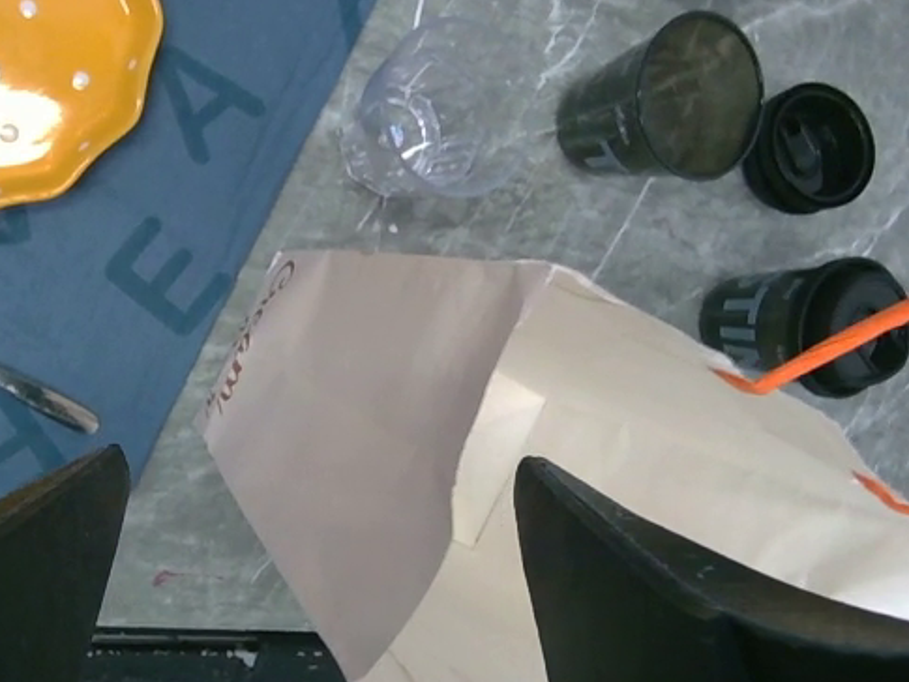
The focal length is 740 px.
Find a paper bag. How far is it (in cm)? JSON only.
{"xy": [390, 385], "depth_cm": 22.3}
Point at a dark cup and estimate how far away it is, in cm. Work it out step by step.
Pixel: (673, 107)
Opposite edges: (627, 52), (710, 177)
Span in the image = sqrt((710 - 627)^2 + (177 - 52)^2) = 150 px
Real span: about 8.4 cm
Depth = focal length * real span / span in the image = 740 * 8.4 / 150 = 41.4 cm
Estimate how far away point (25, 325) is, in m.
0.38
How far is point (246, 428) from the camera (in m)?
0.32
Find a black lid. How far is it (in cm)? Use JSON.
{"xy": [851, 289], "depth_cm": 43.6}
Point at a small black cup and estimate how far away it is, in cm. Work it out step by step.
Pixel: (810, 160)
Opposite edges: (790, 212), (838, 90)
Span in the image = sqrt((838 - 790)^2 + (212 - 90)^2) = 131 px
Real span: about 8.9 cm
Depth = focal length * real span / span in the image = 740 * 8.9 / 131 = 50.3 cm
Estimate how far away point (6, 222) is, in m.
0.37
